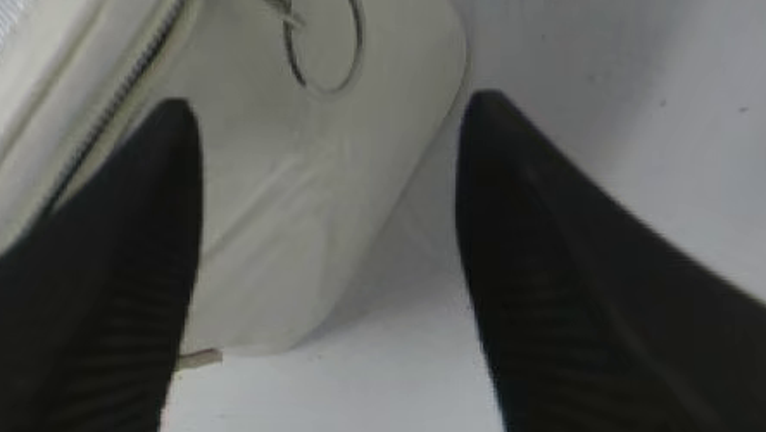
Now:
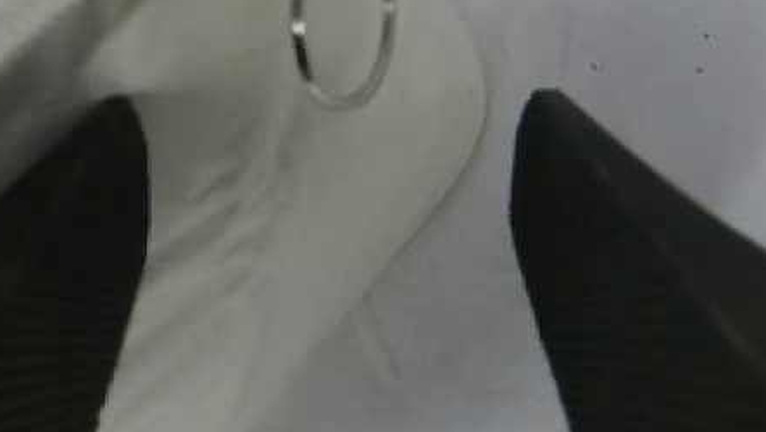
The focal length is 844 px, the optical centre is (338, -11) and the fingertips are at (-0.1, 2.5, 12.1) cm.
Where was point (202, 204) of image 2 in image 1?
[253, 192]
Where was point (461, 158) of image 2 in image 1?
[454, 87]
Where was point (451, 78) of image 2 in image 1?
[435, 33]
